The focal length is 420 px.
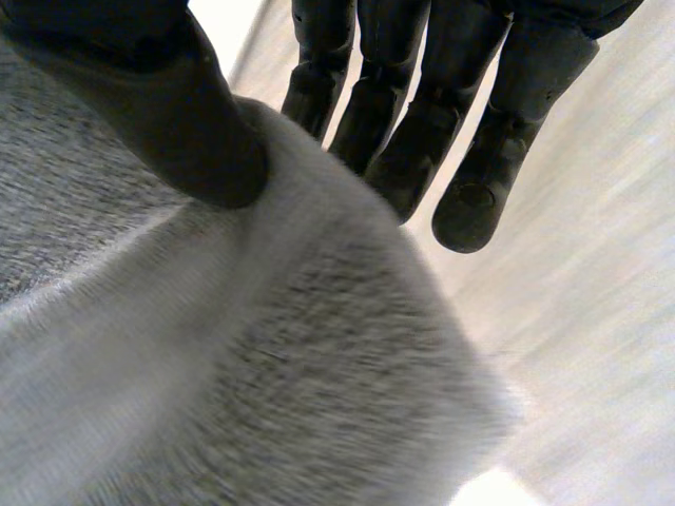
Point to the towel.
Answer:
[265, 369]

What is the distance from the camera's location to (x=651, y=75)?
0.445m

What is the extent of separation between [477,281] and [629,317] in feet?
0.533

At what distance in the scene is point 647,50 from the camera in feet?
1.471

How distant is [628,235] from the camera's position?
44.5 centimetres

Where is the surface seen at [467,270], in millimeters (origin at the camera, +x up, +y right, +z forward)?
(-27, 172, 535)

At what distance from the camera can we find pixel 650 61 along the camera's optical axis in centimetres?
44.6

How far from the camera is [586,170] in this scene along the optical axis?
471 millimetres

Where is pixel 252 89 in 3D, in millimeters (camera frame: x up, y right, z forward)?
(302, -153, 780)

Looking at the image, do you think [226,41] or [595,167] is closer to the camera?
[595,167]

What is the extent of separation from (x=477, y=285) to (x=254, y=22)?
640mm

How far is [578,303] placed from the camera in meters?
0.465

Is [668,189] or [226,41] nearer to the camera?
[668,189]

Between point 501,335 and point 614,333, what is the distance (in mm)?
117

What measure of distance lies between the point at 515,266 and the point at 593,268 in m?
0.082

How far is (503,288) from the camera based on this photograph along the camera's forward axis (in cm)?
50.9

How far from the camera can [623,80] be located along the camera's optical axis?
0.458 meters
